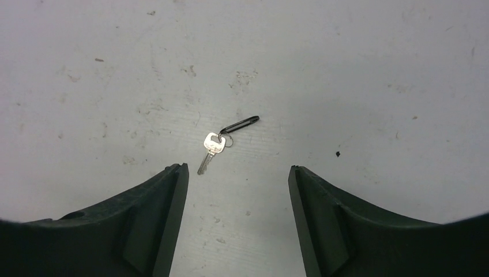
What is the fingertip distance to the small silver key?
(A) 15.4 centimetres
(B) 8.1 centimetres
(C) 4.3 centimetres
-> (A) 15.4 centimetres
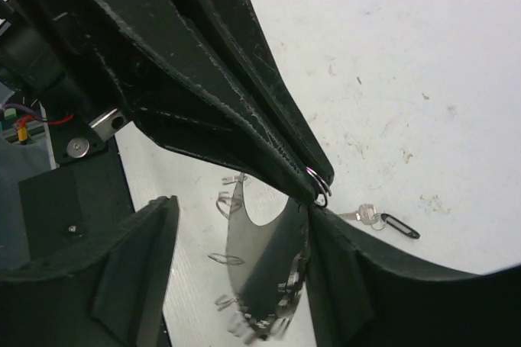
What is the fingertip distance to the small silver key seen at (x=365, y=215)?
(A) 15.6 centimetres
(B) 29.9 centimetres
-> (B) 29.9 centimetres
